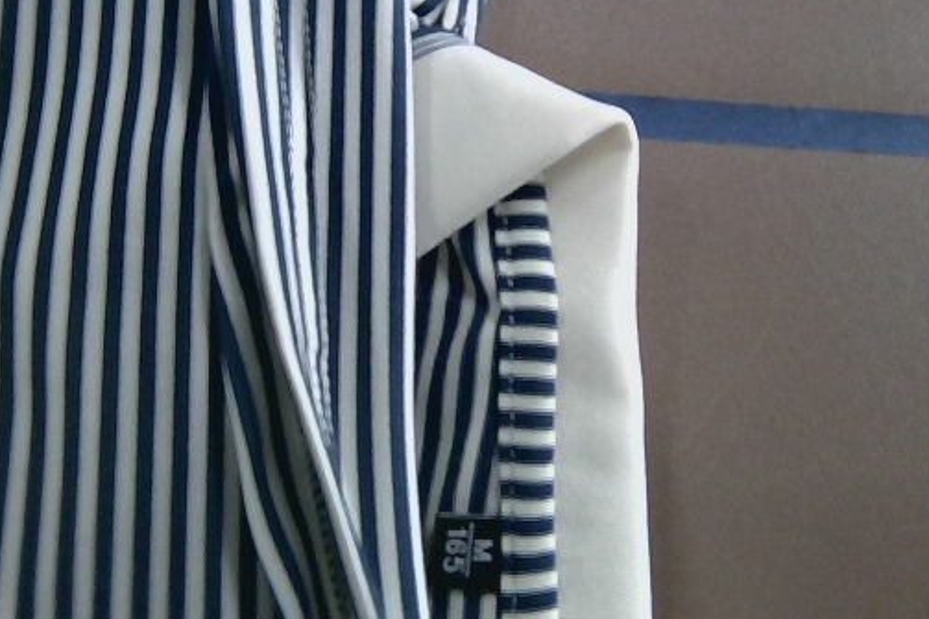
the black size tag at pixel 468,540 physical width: 1.3 cm
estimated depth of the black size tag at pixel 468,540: 16.2 cm
